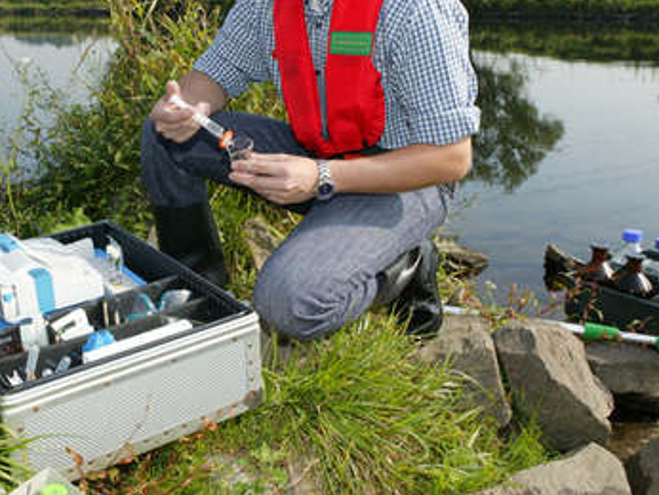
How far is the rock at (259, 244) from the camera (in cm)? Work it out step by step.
Endpoints: (279, 233), (253, 268)
Real size ~ 22.3 cm
Apparent size = sqrt((279 - 253)**2 + (268 - 233)**2) = 44 px
Focal length ~ 710 px
Depth = focal length * real size / apparent size = 710 * 22.3 / 44 = 359.8 cm
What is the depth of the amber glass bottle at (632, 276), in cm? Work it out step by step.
Endpoints: (611, 282), (652, 282)
Real size ~ 20.3 cm
Apparent size = 652 - 611 = 41 px
Depth = focal length * real size / apparent size = 710 * 20.3 / 41 = 351.5 cm
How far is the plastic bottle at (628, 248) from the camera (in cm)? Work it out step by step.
Endpoints: (630, 227), (630, 262)
Real size ~ 17.9 cm
Apparent size = 262 - 227 = 35 px
Depth = focal length * real size / apparent size = 710 * 17.9 / 35 = 363.1 cm
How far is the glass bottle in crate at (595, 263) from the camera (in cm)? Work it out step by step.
Endpoints: (595, 244), (595, 281)
Real size ~ 19.9 cm
Apparent size = 281 - 244 = 37 px
Depth = focal length * real size / apparent size = 710 * 19.9 / 37 = 381.9 cm
